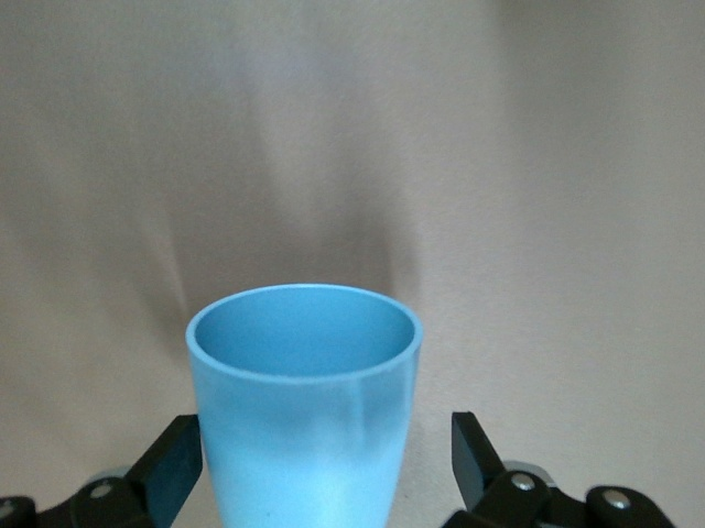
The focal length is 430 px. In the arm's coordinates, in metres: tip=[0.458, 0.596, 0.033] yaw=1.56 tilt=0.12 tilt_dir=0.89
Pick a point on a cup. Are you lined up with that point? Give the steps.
Cup: at (303, 424)
Where the gripper would land: (327, 420)
Gap right in the picture ≈ -0.008 m
Gap up in the picture ≈ 0.025 m
Picture right, in the arm's axes = (cos(yaw), sin(yaw)) = (cos(1.56), sin(1.56)) = (0.011, 1.000)
Picture up, in the arm's axes = (-sin(yaw), cos(yaw)) = (-1.000, 0.011)
Move = gap right · picture right + gap up · picture up = -0.008 · (0.011, 1.000) + 0.025 · (-1.000, 0.011) = (-0.025, -0.008) m
Target = tip + move = (0.458, 0.596) + (-0.025, -0.008) = (0.433, 0.588) m
Distance to move = √((-0.025)² + (-0.008)²) = 0.026 m
Lined up (within 0.02 m)? 0.026 ≥ 0.02, so no
